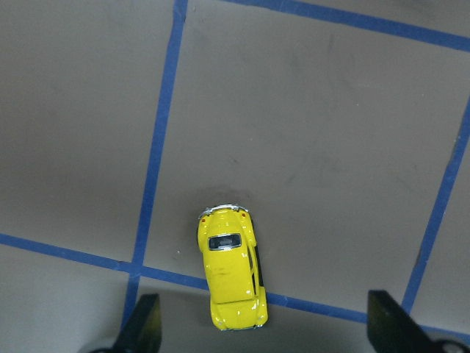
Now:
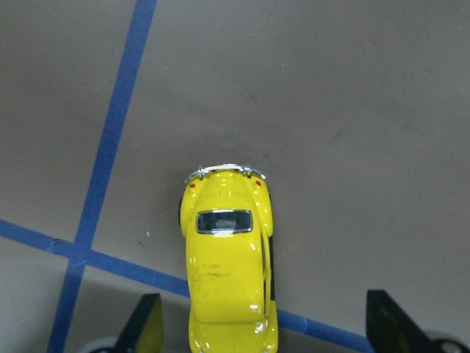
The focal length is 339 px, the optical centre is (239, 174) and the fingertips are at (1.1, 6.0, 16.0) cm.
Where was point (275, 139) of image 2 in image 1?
[252, 185]
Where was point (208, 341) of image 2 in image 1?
[223, 315]
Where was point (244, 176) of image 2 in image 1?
[235, 211]
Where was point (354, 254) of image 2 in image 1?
[312, 252]
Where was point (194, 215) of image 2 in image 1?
[206, 239]
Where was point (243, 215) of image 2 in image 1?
[235, 236]
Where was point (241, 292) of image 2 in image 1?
[238, 283]
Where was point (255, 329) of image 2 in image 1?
[252, 306]
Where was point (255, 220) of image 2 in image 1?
[243, 238]
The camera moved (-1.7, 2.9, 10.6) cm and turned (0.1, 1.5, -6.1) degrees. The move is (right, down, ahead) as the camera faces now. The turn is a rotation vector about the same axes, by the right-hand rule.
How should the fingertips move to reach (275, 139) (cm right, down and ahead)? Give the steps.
Same point in image 1: (252, 185)
Lens distortion: small
With the camera's turn undone = (252, 185) rotated by (-0.1, -1.5, 6.1) degrees = (242, 186)
Shift in y = 186 - 139 = 47 px
Pixels from centre = 186 - 174 = 12 px
Depth = (focal length · move down - pixels from centre · move ahead) / shift = (339 · 2.9 - 12 · 10.6) / 47 = (983.1 - 127.2) / 47 = 855.9 / 47 = 18.2 cm
Right of the camera = (x - centre x) · depth / focal length = (275 - 239) · 18.2 / 339 = 1.9 cm
Down from the camera = (y - centre y) · depth / focal length = (139 - 174) · 18.2 / 339 = -1.9 cm
From the fingertips = (right, down, depth) - fingertips = (1.9, -1.9, 18.2) - (1.1, 6.0, 16.0) = (0.8, -7.9, 2.2) cm
Between the fingers? no
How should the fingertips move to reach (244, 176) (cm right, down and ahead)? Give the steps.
Same point in image 1: (235, 211)
Lens distortion: small
With the camera's turn undone = (235, 211) rotated by (-0.1, -1.5, 6.1) degrees = (222, 211)
Shift in y = 211 - 176 = 35 px
Pixels from centre = 211 - 174 = 37 px
Depth = (focal length · move down - pixels from centre · move ahead) / shift = (339 · 2.9 - 37 · 10.6) / 35 = (983.1 - 392.2) / 35 = 590.9 / 35 = 16.9 cm
Right of the camera = (x - centre x) · depth / focal length = (244 - 239) · 16.9 / 339 = 0.2 cm
Down from the camera = (y - centre y) · depth / focal length = (176 - 174) · 16.9 / 339 = 0.1 cm
From the fingertips = (right, down, depth) - fingertips = (0.2, 0.1, 16.9) - (1.1, 6.0, 16.0) = (-0.9, -5.9, 0.9) cm
Between the fingers? no
